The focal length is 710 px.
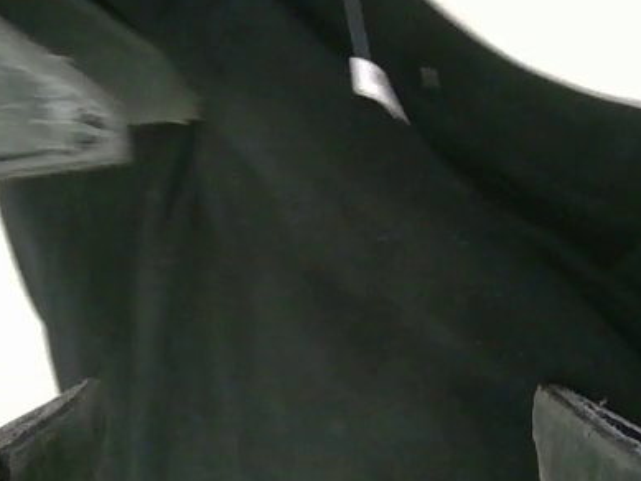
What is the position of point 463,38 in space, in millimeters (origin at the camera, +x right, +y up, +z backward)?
(33, 46, -169)

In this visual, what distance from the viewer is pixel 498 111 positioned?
0.531 feet

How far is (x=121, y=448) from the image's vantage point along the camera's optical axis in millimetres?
300

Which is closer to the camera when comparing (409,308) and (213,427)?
(409,308)

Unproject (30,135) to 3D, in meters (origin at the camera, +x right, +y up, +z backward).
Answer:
(-0.064, 0.023, -0.160)

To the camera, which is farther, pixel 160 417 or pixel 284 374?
pixel 160 417

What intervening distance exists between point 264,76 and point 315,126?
26 millimetres

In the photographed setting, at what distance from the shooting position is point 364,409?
7.59 inches

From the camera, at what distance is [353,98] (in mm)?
190

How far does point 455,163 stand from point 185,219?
11.5 centimetres

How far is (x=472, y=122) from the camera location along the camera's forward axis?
0.167 m

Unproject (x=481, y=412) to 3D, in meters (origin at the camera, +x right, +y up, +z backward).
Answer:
(0.039, -0.041, -0.166)

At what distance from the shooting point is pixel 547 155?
15.3cm

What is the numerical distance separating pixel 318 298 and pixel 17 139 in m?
0.088

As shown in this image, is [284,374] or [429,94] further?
[284,374]

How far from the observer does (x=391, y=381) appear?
18.5 centimetres

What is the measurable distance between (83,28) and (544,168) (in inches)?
6.54

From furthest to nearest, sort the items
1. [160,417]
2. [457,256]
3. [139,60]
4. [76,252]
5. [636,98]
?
1. [76,252]
2. [160,417]
3. [139,60]
4. [457,256]
5. [636,98]

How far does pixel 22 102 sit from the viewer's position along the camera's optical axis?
15.9cm

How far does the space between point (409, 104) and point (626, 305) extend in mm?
73

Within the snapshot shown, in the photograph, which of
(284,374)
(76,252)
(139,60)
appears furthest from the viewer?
(76,252)

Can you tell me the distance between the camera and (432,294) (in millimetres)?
171

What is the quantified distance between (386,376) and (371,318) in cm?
1.6
